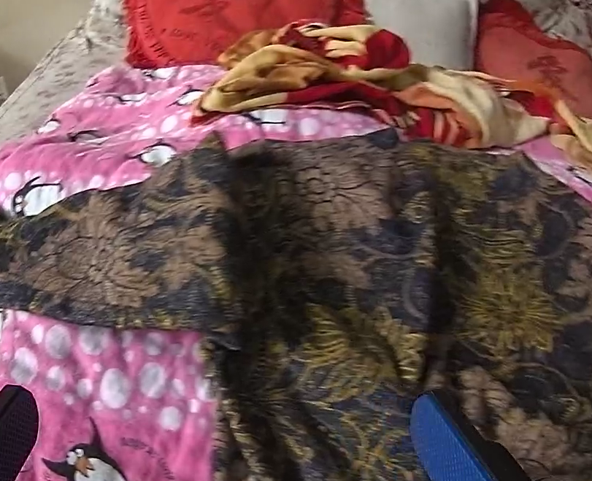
Q1. What is the depth value of the spot at column 252, row 185?
[A] 8.3 in
[B] 13.5 in
[C] 35.8 in
[D] 22.0 in
A1. B

Q2. Depth of the spot at column 452, row 232 from the viewer?
[A] 4.4 in
[B] 24.5 in
[C] 13.8 in
[D] 7.8 in
A2. C

Q3. Depth estimate for the spot at column 458, row 137, please.
[A] 17.5 in
[B] 26.6 in
A3. A

Q4. Which is closer: the spot at column 335, row 461, the spot at column 8, row 59?
[A] the spot at column 335, row 461
[B] the spot at column 8, row 59
A4. A

Q5. What's the depth of the spot at column 507, row 261 in this frame?
[A] 22.9 in
[B] 13.7 in
A5. B

